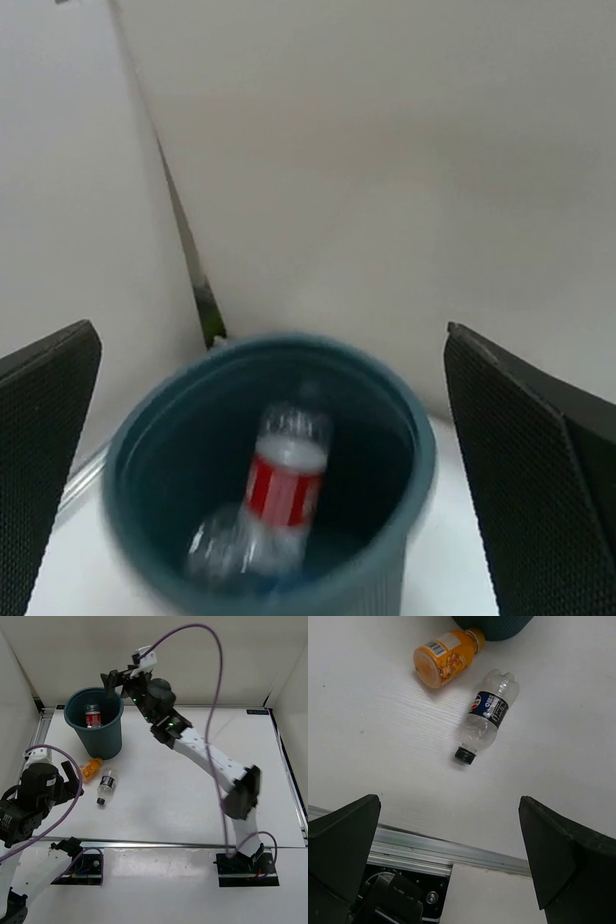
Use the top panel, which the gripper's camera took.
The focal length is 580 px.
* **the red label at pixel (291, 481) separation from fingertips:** 34.4 cm.
